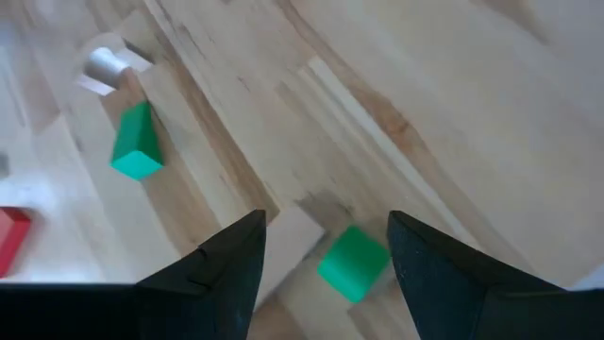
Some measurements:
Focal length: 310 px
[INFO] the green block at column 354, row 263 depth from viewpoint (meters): 0.177
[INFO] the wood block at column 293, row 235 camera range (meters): 0.197
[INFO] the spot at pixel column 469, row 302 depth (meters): 0.064
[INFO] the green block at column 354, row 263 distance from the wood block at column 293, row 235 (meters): 0.042
